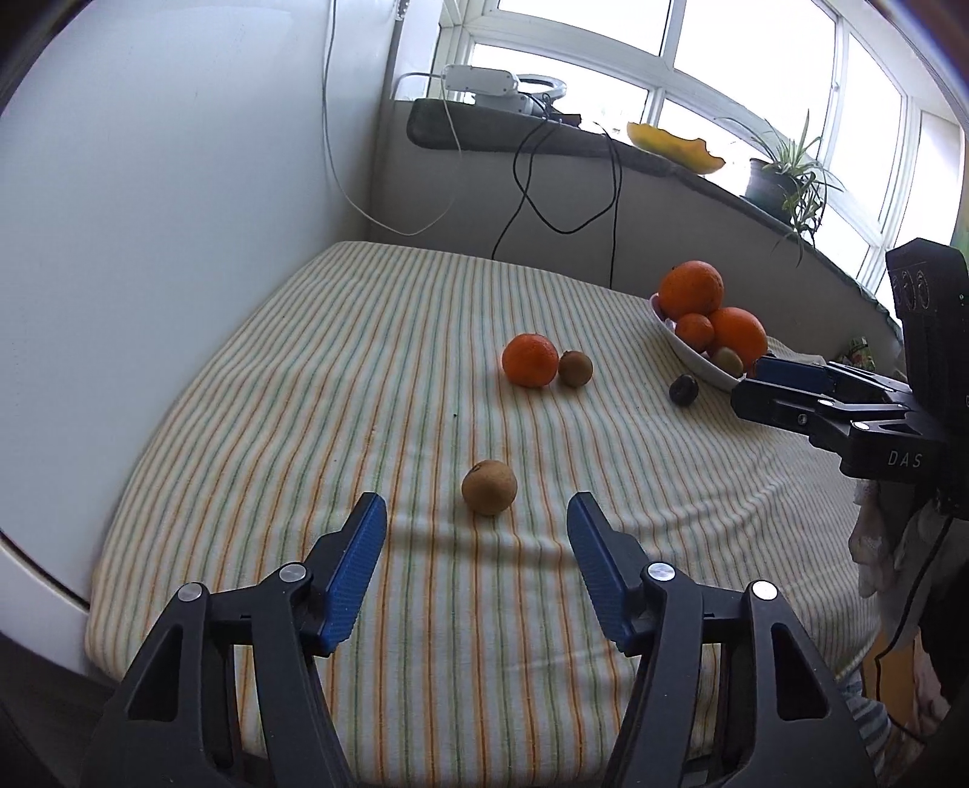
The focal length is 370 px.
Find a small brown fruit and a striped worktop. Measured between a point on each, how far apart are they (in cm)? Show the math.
Small brown fruit: at (489, 487), depth: about 15.7 cm
Striped worktop: at (303, 388), depth: about 20.8 cm
Offset across the image: about 11.9 cm
Depth offset = 20.8 - 15.7 = 5.1 cm
Distance = sqrt(offset across the image^2 + depth offset^2) = sqrt(11.9^2 + 5.1^2) = 12.9 cm
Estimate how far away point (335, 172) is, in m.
0.358
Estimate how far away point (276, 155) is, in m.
0.228
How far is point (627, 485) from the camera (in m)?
0.195
